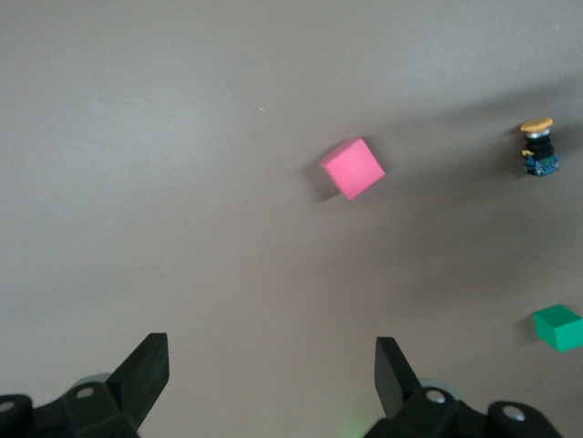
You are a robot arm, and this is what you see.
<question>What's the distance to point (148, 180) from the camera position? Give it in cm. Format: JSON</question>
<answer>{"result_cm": 52.1}</answer>
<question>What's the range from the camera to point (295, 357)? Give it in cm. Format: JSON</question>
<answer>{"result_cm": 61.5}</answer>
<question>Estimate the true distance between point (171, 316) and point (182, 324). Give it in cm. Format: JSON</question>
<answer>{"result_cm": 2.3}</answer>
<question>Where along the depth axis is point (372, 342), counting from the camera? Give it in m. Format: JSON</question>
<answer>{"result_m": 0.615}</answer>
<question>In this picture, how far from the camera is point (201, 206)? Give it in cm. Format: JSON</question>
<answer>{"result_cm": 53.5}</answer>
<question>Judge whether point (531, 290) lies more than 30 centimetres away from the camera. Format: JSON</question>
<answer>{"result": true}</answer>
